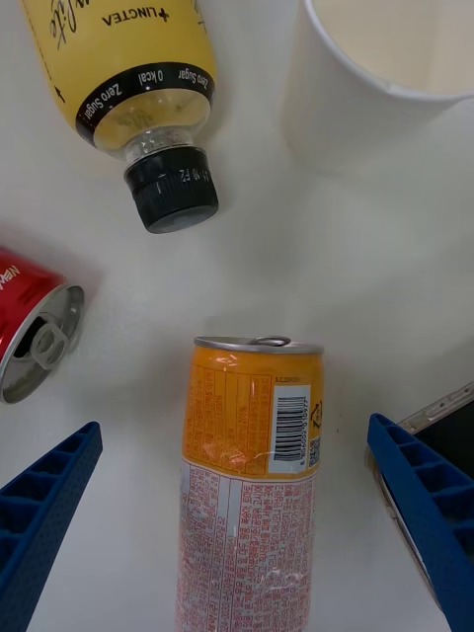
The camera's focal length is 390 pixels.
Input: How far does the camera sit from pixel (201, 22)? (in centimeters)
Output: I'd estimate 13.7 cm.
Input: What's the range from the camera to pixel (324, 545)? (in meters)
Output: I'd say 0.184 m.
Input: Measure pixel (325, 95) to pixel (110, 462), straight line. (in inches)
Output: It comes to 6.8 in.
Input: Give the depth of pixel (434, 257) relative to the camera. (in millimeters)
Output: Around 189 mm.
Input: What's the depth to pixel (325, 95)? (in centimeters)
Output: Roughly 12.3 cm from the viewpoint.
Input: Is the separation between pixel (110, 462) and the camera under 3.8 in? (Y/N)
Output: N
